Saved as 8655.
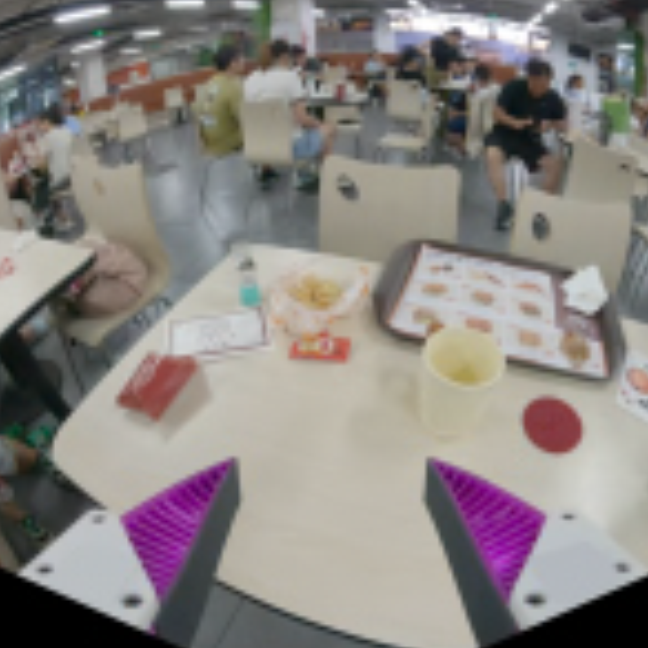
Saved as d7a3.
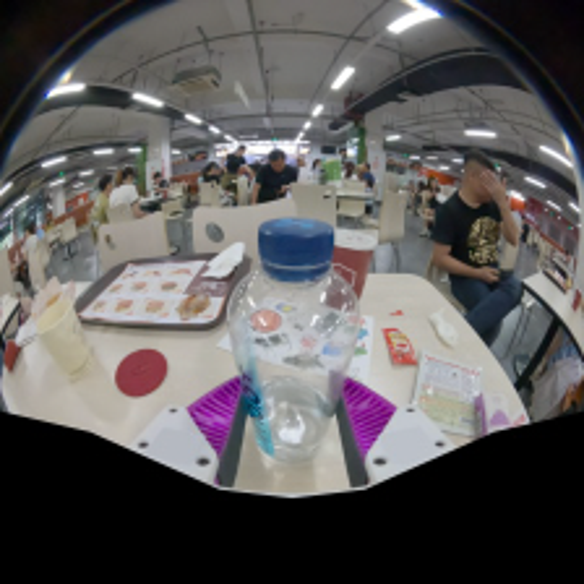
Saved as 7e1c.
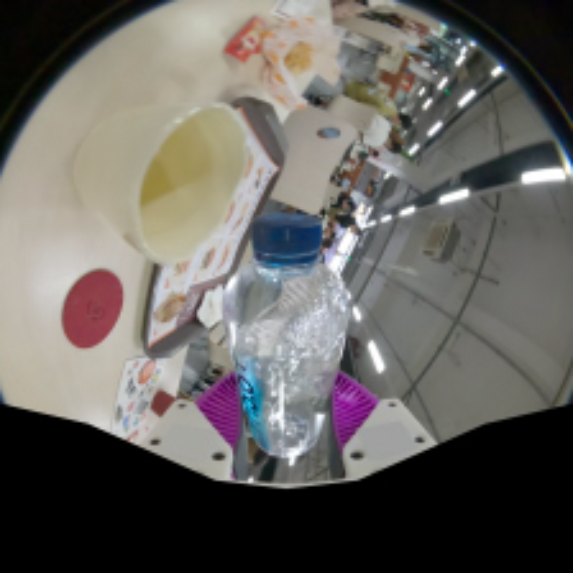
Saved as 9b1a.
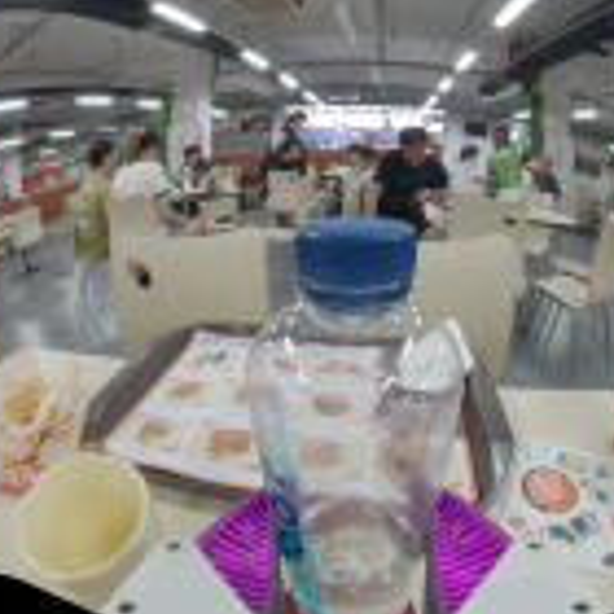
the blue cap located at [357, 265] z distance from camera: 78 millimeters
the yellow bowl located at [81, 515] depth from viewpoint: 191 millimeters
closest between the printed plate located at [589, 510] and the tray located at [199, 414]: the printed plate
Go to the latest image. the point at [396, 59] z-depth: 5841 millimeters
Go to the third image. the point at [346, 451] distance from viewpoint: 62 millimeters
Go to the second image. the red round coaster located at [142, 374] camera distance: 245 millimeters
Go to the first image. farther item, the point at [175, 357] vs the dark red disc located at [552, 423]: the point at [175, 357]
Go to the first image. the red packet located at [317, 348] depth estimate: 566 millimeters
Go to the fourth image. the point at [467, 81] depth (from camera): 6213 millimeters
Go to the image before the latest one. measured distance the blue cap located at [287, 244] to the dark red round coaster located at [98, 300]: 210 millimeters
